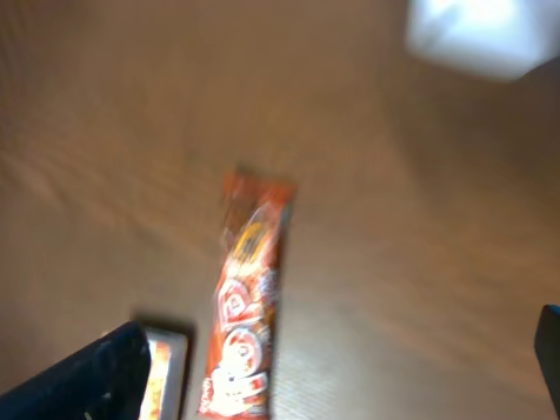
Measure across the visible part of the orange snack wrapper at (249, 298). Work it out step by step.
Actual size ≈ 4.5 cm
Edges: (215, 295), (277, 302)
Size in pixels = √((277 - 215)² + (302 - 295)²) = 62 px
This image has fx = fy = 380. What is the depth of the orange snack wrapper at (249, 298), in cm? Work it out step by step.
Distance = focal length · actual size / size in pixels = 380 · 4.5 / 62 = 27.6 cm
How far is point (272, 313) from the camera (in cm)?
27.0
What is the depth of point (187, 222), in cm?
28.5
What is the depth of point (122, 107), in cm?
30.0
